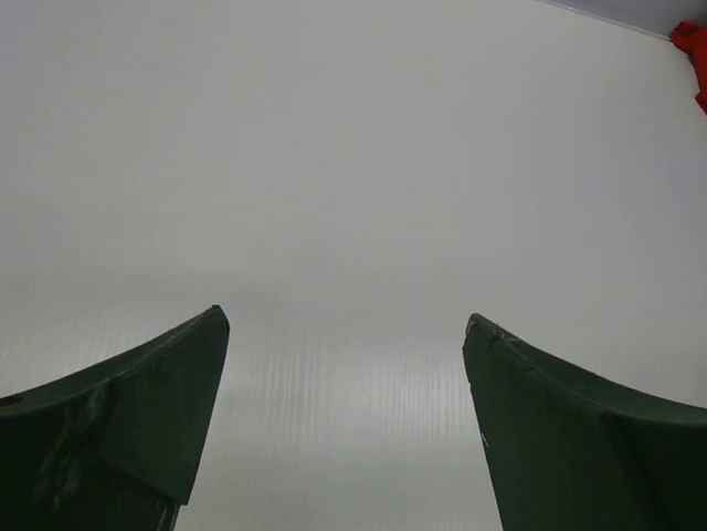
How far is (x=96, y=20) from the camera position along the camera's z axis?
1.078 ft

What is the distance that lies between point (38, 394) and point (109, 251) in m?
0.216

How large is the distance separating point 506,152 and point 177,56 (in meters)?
0.288

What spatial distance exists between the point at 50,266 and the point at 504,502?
0.276m

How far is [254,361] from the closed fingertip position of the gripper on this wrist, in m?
0.139

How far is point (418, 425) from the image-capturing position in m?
0.283

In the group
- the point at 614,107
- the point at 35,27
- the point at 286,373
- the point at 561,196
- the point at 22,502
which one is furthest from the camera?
the point at 614,107

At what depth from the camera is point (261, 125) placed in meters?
0.333

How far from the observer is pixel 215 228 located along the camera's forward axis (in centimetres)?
29.4

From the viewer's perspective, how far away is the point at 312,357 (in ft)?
0.920

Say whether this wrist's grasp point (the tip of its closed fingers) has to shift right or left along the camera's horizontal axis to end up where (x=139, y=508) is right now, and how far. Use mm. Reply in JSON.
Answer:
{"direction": "left", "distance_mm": 44}

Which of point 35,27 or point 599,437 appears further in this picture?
point 35,27

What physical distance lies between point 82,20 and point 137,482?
1.201 ft

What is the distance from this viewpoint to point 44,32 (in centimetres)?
31.4

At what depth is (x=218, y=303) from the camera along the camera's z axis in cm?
27.7

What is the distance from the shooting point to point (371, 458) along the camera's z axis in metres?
0.268

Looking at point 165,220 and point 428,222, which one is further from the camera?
point 428,222

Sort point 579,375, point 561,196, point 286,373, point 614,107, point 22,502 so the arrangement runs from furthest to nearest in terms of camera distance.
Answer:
1. point 614,107
2. point 561,196
3. point 286,373
4. point 579,375
5. point 22,502

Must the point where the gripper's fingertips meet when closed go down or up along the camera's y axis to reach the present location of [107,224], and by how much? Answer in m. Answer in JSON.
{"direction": "up", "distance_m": 0.049}

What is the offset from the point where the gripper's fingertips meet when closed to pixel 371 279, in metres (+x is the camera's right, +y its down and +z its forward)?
(0.017, -0.013, 0.162)

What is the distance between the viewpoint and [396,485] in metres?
0.266

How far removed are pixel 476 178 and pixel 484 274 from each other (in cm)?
8.8

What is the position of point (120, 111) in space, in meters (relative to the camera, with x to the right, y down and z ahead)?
(-0.169, -0.114, 0.307)

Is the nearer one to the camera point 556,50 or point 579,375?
point 579,375

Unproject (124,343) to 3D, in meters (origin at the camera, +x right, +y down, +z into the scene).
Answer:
(-0.138, 0.043, 0.255)

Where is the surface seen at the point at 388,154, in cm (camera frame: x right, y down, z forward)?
(2.6, -9.5, 35.4)

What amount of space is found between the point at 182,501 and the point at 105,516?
1.76 inches
